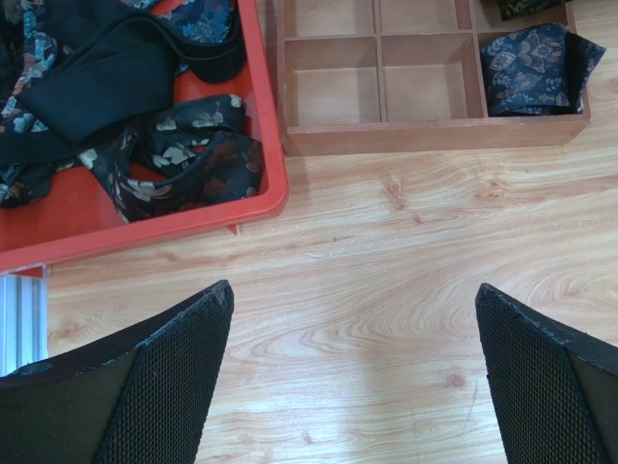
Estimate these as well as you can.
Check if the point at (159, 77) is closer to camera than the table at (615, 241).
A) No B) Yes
A)
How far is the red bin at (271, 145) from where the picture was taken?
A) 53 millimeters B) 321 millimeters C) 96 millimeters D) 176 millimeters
B)
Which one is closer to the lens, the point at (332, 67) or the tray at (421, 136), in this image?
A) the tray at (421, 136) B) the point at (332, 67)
A)
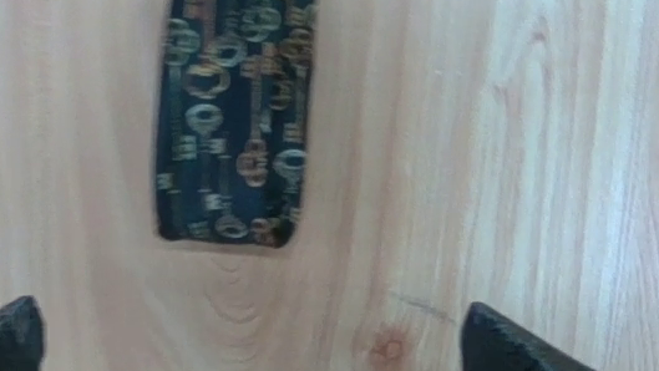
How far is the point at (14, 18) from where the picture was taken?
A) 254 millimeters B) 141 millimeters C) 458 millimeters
A)
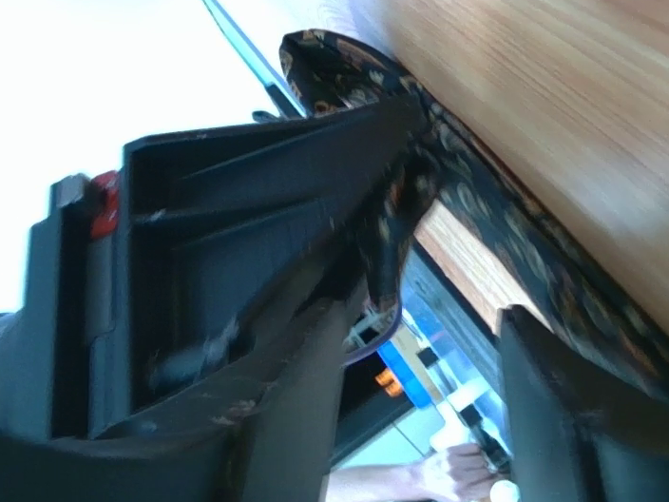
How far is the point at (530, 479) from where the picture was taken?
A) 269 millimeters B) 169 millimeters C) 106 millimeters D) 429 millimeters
C)
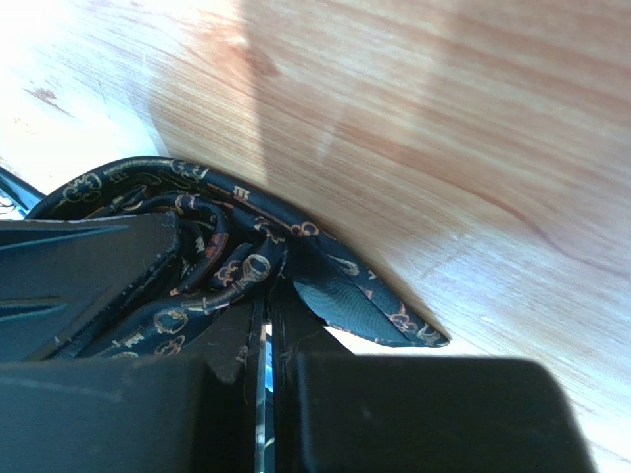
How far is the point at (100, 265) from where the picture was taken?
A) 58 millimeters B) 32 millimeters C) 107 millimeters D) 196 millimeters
C)
